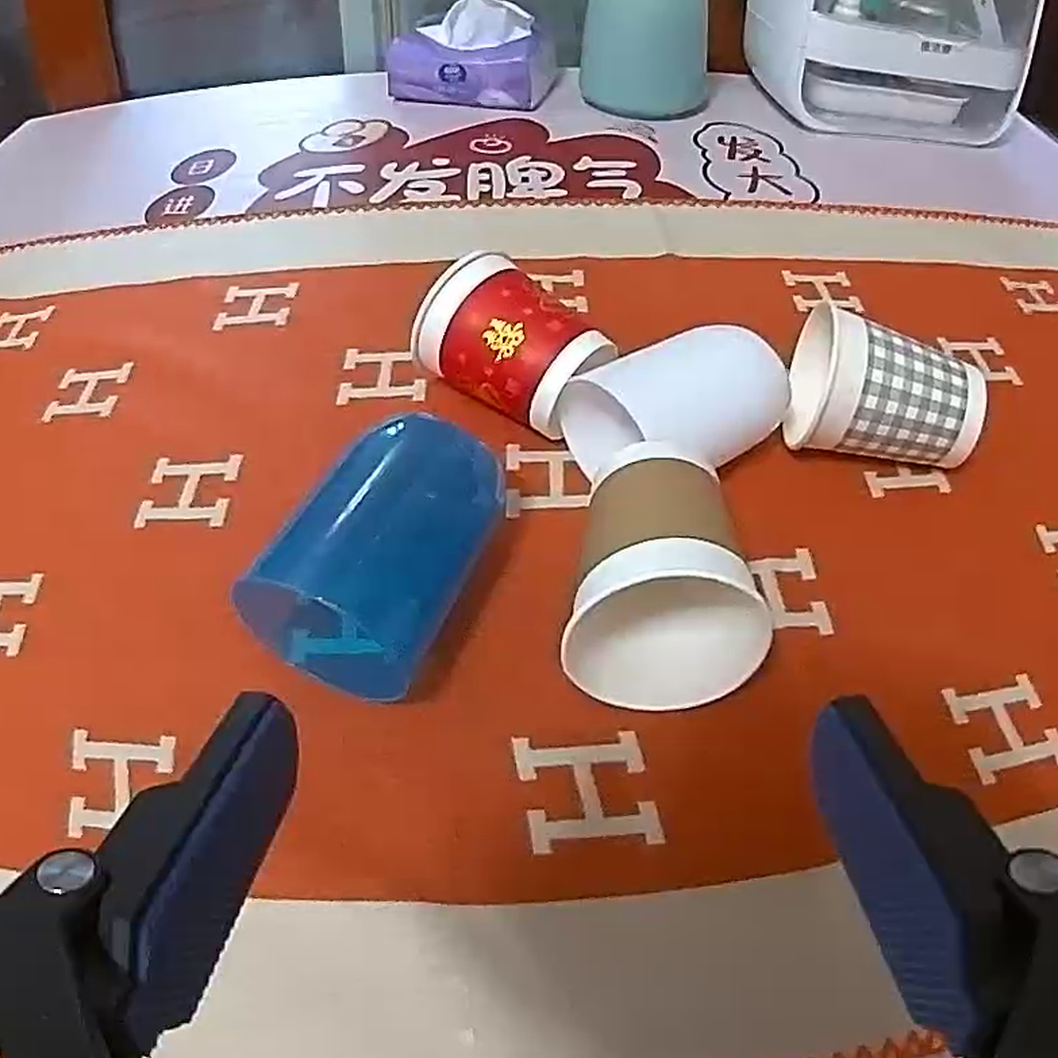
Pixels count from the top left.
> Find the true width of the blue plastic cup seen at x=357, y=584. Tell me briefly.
Around 6.6 centimetres, I'd say.
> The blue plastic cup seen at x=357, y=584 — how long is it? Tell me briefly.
Estimated 11.4 centimetres.
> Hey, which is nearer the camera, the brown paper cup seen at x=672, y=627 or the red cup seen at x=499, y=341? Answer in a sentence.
The brown paper cup is closer to the camera.
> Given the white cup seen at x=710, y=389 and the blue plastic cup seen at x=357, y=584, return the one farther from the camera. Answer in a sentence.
The white cup is further away.
